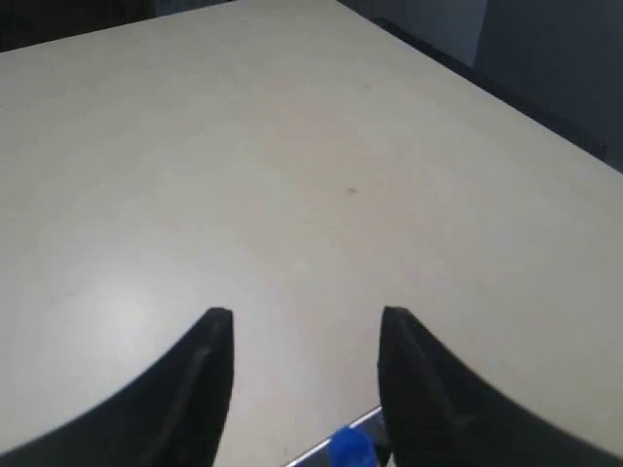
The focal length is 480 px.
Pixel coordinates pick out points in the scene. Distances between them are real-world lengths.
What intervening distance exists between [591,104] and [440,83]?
1.272 feet

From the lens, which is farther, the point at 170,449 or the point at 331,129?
the point at 331,129

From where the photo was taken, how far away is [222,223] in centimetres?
36.9

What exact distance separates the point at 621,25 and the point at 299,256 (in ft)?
2.052

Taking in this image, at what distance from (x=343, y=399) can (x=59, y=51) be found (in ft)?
1.813

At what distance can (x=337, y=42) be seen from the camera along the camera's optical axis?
0.595 m

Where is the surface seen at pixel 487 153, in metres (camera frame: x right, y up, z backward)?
(0.156, 0.054, -0.425)

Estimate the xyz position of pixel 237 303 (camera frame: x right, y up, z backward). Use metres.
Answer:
(-0.048, -0.058, -0.315)

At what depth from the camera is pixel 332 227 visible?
1.192 feet

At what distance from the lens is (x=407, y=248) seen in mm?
345

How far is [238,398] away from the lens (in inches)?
10.60

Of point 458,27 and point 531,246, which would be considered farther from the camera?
point 458,27

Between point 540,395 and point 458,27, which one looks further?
point 458,27

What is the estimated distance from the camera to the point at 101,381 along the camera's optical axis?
0.278 metres

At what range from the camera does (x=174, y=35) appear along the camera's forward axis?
0.620m

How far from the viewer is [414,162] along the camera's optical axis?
16.42 inches

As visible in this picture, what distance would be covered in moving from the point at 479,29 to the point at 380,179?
2.170 ft
